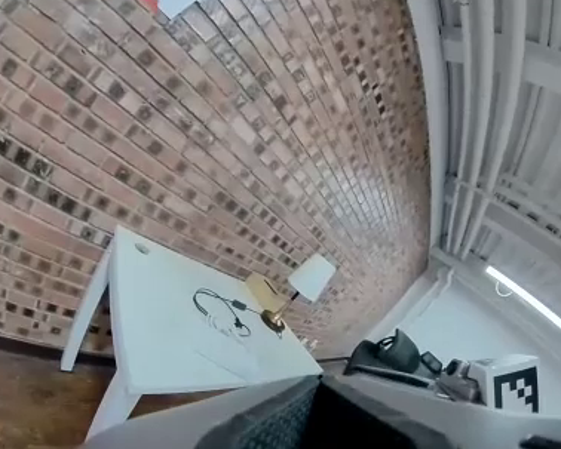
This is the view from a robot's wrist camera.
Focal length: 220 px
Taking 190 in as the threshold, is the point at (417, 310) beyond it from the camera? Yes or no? No.
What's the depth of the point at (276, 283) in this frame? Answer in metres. ~1.354 m.
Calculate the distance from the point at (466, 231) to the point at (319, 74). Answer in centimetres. ~264.6 cm.
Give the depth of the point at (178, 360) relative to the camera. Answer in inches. ~16.3 in.
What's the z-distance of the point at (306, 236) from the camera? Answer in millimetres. ~1300 mm.
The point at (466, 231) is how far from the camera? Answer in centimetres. ~225.0 cm.
